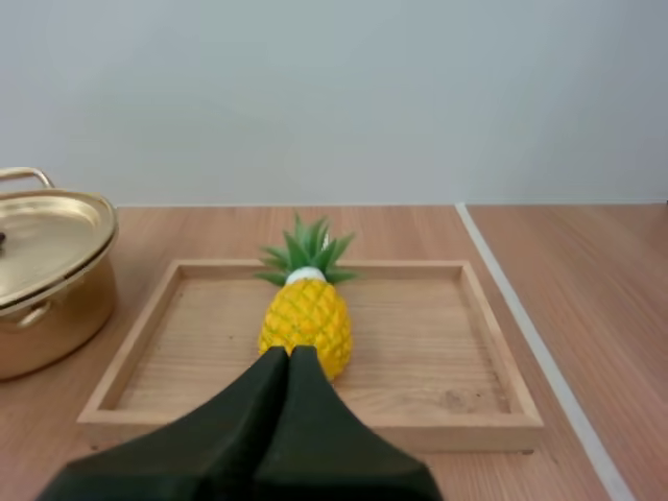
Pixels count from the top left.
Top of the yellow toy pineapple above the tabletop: 70mm
